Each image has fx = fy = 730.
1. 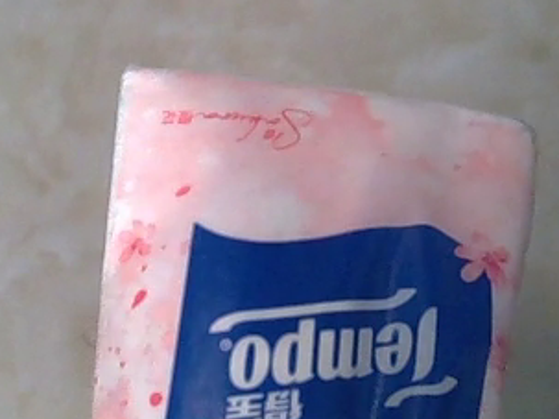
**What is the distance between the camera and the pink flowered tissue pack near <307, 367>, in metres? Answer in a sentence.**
The depth is 0.065 metres.

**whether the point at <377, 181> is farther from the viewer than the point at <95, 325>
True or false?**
false

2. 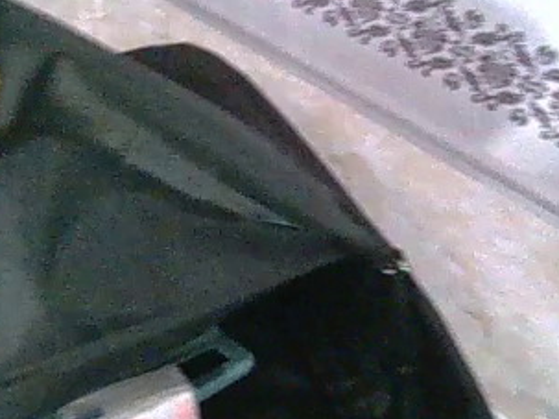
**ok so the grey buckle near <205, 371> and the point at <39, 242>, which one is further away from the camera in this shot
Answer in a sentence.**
It's the grey buckle near <205, 371>.

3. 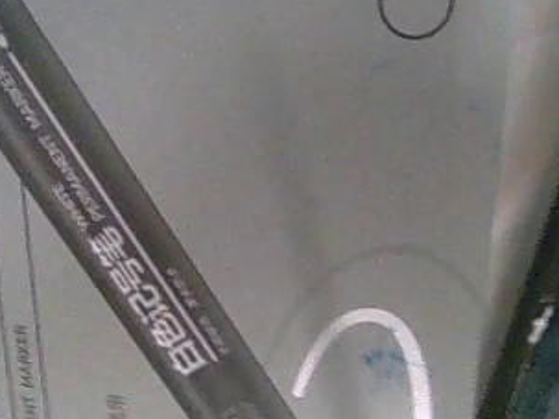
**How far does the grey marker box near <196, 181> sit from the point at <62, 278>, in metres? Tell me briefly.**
Roughly 0.024 metres in a straight line.

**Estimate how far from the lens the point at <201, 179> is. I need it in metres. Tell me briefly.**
0.093 metres from the camera.

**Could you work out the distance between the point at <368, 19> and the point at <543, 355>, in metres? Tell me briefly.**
Approximately 0.068 metres.

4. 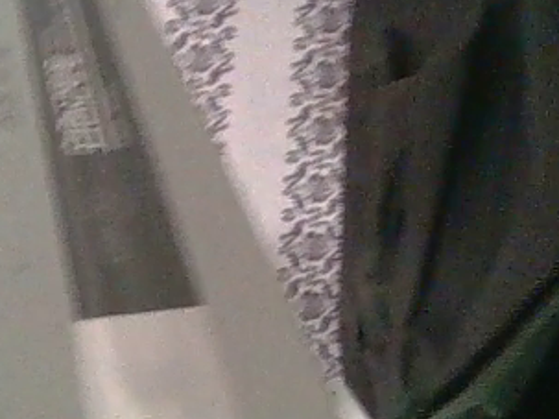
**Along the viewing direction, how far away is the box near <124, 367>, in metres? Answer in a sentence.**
Its depth is about 0.073 metres.

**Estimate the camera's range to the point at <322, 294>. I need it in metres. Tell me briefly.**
Somewhere near 0.739 metres.

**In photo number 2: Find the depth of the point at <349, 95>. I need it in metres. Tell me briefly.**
Looks like 0.631 metres.

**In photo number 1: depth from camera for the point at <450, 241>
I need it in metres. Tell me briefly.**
Roughly 0.069 metres.

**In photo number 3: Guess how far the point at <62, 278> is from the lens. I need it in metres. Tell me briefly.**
Approximately 0.099 metres.

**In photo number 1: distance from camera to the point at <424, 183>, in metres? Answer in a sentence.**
It's roughly 0.069 metres from the lens.

